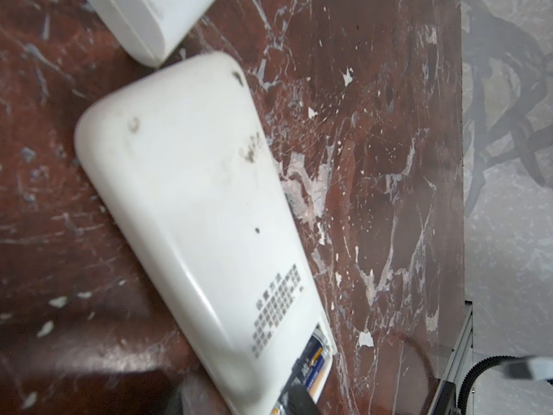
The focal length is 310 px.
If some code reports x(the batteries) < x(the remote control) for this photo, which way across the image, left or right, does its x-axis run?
Left
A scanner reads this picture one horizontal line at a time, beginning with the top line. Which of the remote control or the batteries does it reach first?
The remote control
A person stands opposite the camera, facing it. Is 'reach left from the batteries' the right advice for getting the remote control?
No
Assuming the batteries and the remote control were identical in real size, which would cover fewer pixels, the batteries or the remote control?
The batteries
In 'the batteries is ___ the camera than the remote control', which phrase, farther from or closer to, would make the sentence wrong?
Closer to
